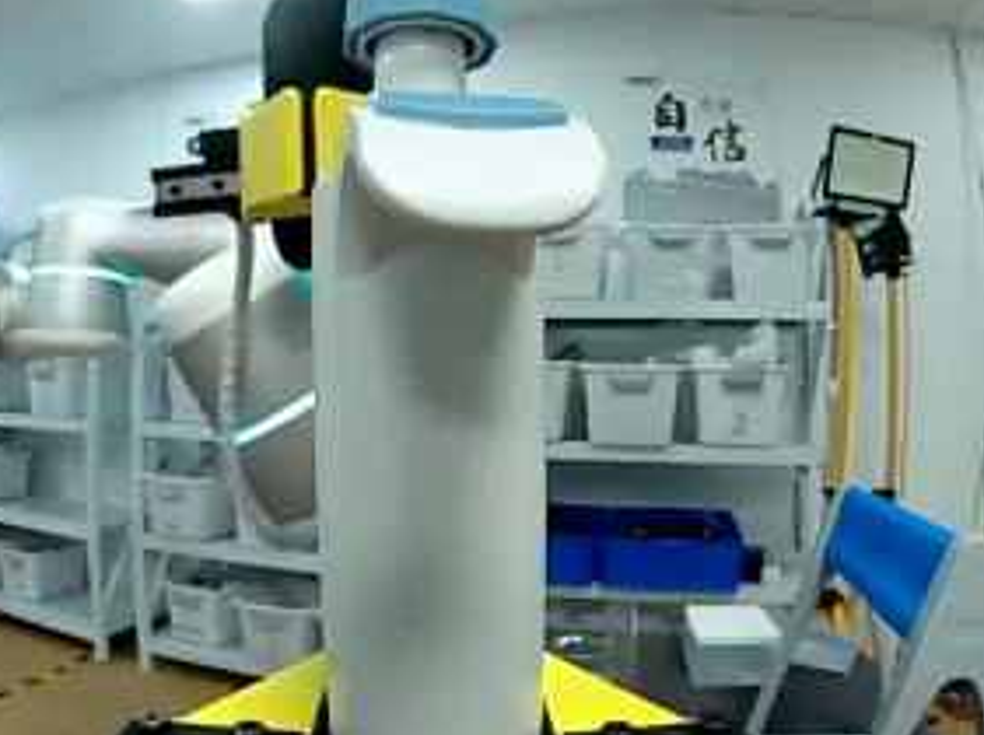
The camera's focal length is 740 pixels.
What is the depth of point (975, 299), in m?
2.267
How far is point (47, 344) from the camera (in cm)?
74.8
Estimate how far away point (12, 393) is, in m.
3.014
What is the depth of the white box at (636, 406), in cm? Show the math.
Physical size ≈ 25.1 cm
Opposite edges: (586, 406), (674, 406)
Size in the image = 674 - 586 = 88 px
Distance = focal length * physical size / size in the image = 740 * 25.1 / 88 = 211.1 cm
